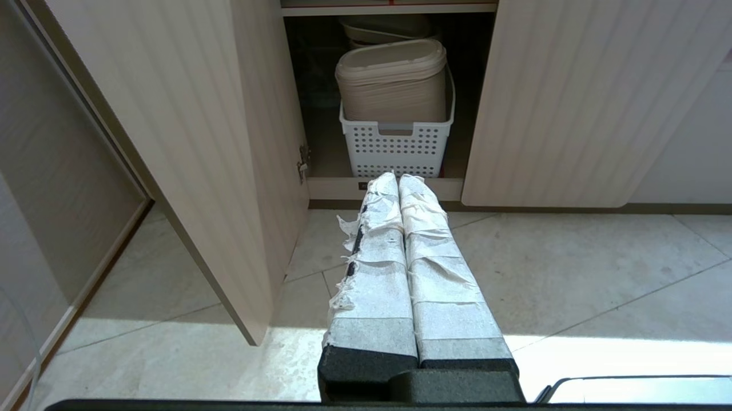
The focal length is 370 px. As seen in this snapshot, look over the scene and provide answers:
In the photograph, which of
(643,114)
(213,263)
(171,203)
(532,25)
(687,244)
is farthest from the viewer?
(687,244)

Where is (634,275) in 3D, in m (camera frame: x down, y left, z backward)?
(0.151, -0.608, -0.835)

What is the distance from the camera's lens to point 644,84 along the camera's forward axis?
0.689 meters

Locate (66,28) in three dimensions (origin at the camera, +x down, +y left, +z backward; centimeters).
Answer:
(-14.4, 23.9, -28.9)

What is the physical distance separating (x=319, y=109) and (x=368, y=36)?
37.3 centimetres

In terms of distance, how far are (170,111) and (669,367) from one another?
0.937 meters

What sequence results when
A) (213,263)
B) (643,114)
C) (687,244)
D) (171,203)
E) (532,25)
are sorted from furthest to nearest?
1. (687,244)
2. (643,114)
3. (532,25)
4. (213,263)
5. (171,203)

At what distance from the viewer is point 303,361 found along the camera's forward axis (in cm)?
74.4

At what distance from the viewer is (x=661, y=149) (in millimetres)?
790

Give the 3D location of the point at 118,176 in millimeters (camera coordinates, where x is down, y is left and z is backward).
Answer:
(-89, 650, -955)

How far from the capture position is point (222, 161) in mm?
538

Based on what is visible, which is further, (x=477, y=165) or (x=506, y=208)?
(x=506, y=208)

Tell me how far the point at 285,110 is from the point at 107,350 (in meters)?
0.631

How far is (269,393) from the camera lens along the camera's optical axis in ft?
2.300

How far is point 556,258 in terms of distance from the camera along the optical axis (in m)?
0.883

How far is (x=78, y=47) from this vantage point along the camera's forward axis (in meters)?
0.299

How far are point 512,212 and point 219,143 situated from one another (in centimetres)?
76.6

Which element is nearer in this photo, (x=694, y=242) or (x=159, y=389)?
(x=159, y=389)

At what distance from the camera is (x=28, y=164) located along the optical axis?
2.342 ft

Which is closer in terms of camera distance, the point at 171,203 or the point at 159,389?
the point at 171,203

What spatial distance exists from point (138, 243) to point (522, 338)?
0.969 m

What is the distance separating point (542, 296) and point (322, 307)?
487mm

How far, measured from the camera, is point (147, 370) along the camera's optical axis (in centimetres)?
74.1
